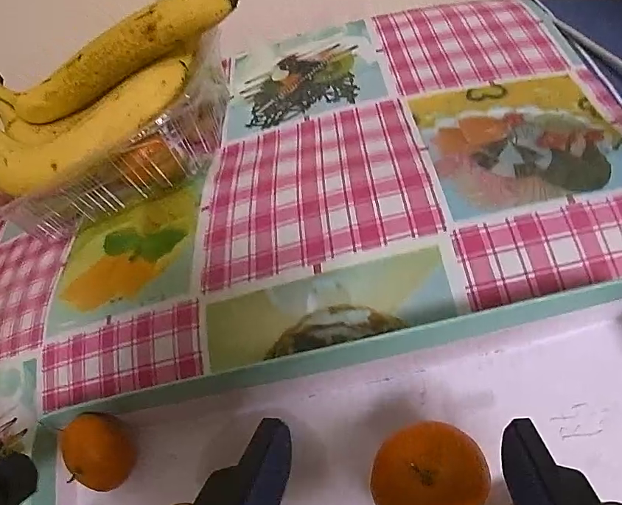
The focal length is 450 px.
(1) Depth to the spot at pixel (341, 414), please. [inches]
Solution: About 6.6 inches.
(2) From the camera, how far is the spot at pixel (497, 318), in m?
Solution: Estimated at 0.146 metres.
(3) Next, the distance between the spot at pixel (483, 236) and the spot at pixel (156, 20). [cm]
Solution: Looks like 22.7 centimetres.
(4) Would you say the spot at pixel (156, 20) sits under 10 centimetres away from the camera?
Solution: no
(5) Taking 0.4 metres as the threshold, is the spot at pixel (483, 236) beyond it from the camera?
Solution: no
